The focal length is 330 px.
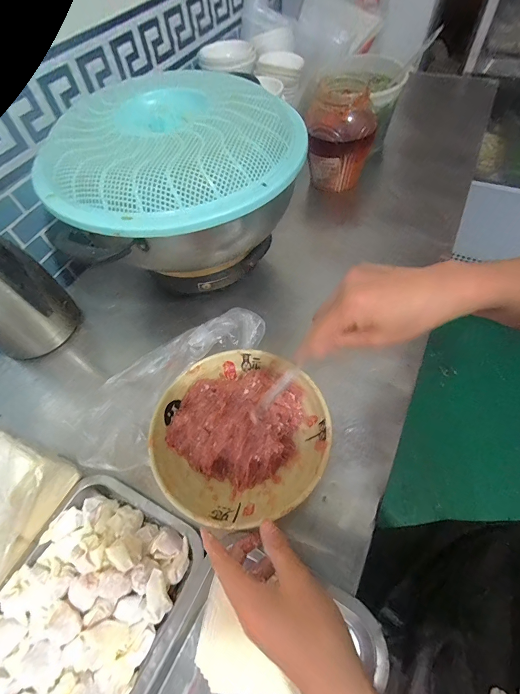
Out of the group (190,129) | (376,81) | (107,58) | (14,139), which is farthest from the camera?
(376,81)

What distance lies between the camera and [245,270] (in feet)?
1.739

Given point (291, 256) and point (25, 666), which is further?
point (291, 256)

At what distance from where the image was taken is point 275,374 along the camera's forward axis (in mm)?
408

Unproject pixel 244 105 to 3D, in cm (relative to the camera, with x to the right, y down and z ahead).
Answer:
(-1.9, -29.6, 39.9)

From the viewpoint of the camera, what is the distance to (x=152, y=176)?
1.161ft

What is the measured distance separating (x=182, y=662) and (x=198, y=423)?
0.216 meters

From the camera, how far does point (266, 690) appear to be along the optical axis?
286mm

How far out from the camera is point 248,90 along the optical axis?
0.425m

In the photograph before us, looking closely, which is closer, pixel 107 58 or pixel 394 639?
pixel 394 639

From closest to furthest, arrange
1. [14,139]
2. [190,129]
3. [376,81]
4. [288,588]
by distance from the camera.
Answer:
[288,588] → [190,129] → [14,139] → [376,81]

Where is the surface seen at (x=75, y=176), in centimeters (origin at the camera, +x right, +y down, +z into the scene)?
(-20.4, -18.9, 36.0)

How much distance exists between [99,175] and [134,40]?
40.5 cm

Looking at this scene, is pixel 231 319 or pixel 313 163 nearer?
pixel 231 319

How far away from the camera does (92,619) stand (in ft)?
0.997

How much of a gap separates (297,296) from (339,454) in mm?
268

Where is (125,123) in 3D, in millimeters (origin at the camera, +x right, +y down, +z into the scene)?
(-160, -266, 387)

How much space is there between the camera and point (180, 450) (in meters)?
0.371

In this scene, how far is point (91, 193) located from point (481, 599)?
1.924 ft

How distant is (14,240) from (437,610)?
0.752 m

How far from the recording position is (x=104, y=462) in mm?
352

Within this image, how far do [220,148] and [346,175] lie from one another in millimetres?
346

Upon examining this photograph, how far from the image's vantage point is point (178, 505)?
1.019ft
